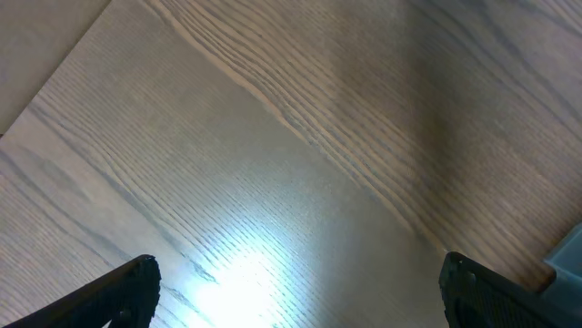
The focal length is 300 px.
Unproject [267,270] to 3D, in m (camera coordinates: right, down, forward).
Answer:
(-0.030, 0.123, 0.345)

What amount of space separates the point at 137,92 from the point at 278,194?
211 mm

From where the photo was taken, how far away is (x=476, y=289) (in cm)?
7.3

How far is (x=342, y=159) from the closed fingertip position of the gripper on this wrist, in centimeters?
25.4

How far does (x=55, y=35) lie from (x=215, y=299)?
14.89 inches

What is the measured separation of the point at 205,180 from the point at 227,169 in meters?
0.030

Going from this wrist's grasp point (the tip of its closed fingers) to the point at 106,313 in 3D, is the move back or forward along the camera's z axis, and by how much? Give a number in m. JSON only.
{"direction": "back", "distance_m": 0.020}

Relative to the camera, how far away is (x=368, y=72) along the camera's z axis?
339mm

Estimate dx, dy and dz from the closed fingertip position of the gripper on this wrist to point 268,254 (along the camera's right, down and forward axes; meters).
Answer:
(-0.028, 0.071, 0.249)

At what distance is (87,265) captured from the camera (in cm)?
35.9

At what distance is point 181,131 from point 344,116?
19.3 centimetres

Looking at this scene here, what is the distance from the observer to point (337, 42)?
34.2cm

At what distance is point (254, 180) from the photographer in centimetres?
34.6

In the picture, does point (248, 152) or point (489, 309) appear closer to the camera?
point (489, 309)

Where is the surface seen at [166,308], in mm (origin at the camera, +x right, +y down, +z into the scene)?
(-153, 172, 352)

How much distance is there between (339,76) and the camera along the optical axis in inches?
13.42

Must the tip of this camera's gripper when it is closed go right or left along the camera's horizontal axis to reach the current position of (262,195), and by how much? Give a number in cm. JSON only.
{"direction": "left", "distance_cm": 3.6}

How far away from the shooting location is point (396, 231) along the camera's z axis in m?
0.336

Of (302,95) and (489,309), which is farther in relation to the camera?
(302,95)

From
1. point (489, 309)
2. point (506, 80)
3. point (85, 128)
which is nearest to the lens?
point (489, 309)

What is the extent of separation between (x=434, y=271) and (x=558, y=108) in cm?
22.8

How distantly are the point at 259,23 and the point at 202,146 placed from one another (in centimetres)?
16.0

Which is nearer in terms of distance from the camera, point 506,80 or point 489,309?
point 489,309

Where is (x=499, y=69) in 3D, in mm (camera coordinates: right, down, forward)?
(232, -107, 330)

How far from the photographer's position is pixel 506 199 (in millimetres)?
328

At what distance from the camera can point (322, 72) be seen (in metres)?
0.342

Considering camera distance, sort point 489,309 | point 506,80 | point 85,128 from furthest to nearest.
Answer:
point 85,128
point 506,80
point 489,309
